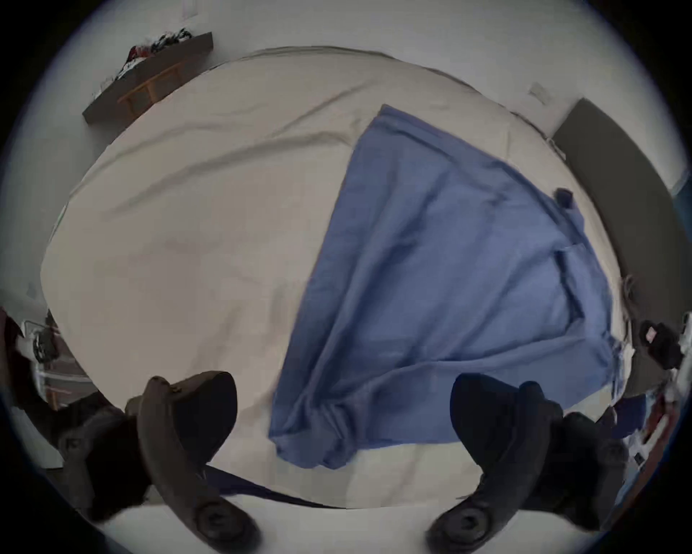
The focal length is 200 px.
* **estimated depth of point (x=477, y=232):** 20.2cm
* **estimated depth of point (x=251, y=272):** 16.4cm
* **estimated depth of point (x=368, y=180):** 21.7cm
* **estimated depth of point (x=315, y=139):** 24.6cm
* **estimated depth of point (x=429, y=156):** 25.3cm
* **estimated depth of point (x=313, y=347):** 14.8cm
